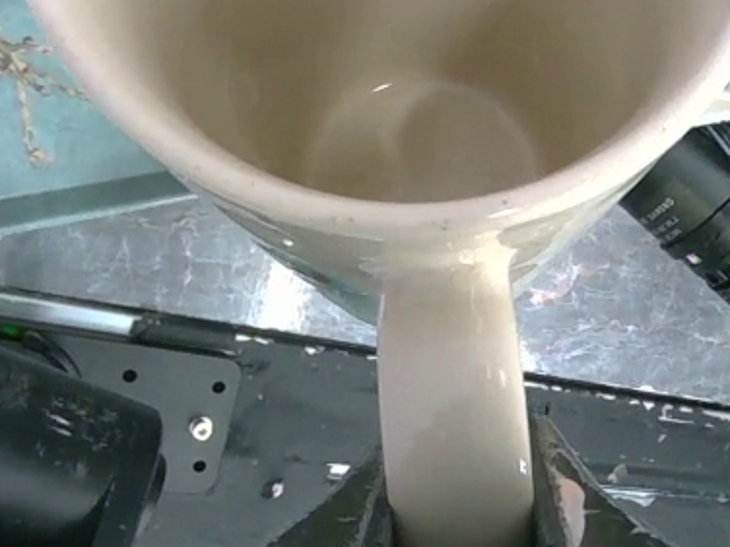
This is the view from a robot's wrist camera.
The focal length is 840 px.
**Question:** If you stretched a string from the surface at column 486, row 450 straight to the surface at column 620, row 385, how long would it be, in centimetres? Return JSON.
**Answer:** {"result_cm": 42}

**Question:** camera to the surface at column 688, row 222 distance pls
Answer in centimetres. Return JSON.
**Answer:** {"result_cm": 27}

**Question:** Next, the distance between the surface at column 43, row 353 and the surface at column 604, row 534. Answer in centimetres. Return JSON.
**Answer:** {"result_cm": 32}

**Question:** Work out how far the surface at column 604, row 534 is from the camera's viewpoint. Answer in centimetres. Return JSON.
**Answer:** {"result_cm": 9}

**Question:** What's the distance from my viewpoint to the surface at column 43, row 353, in centimetres? Return JSON.
**Answer:** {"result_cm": 37}

**Question:** How distant is the surface at column 30, row 538 from the surface at column 453, row 462, in centimetres? Return JSON.
**Answer:** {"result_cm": 18}

**Question:** distance from camera to the surface at column 620, row 385, in centimetres? Return JSON.
**Answer:** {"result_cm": 50}

